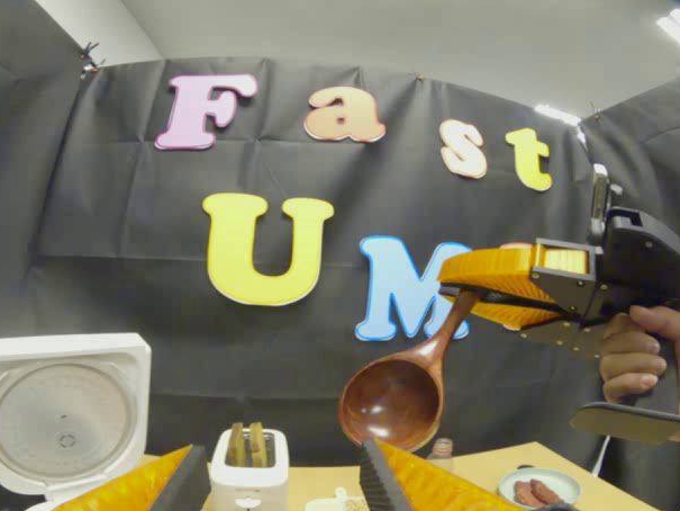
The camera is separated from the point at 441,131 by 1.094 meters.
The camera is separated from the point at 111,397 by 0.365 meters.
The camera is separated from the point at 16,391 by 0.241 meters.
